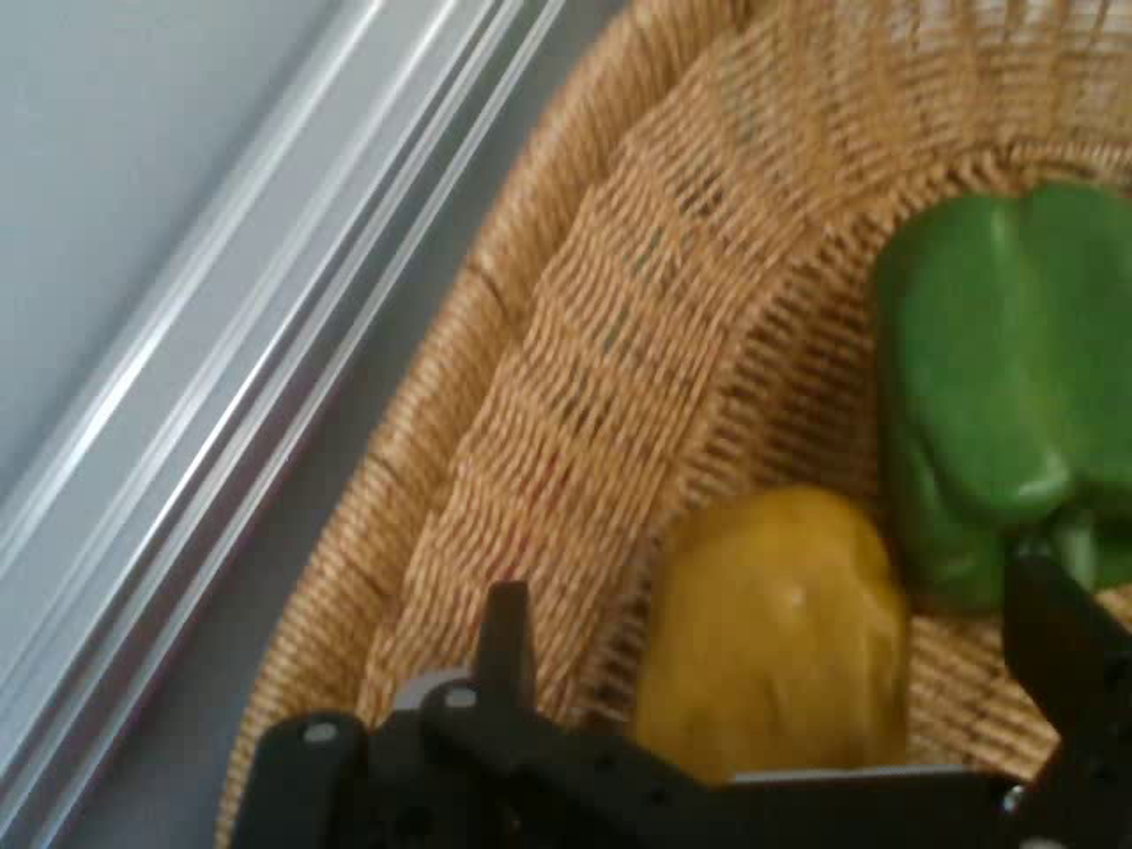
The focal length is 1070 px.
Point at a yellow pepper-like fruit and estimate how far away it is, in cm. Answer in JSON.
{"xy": [779, 639], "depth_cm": 20.2}
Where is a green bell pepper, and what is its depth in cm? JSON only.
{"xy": [1009, 388], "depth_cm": 20.6}
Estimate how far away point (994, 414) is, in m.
0.204
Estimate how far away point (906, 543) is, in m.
0.216
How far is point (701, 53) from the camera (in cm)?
26.9
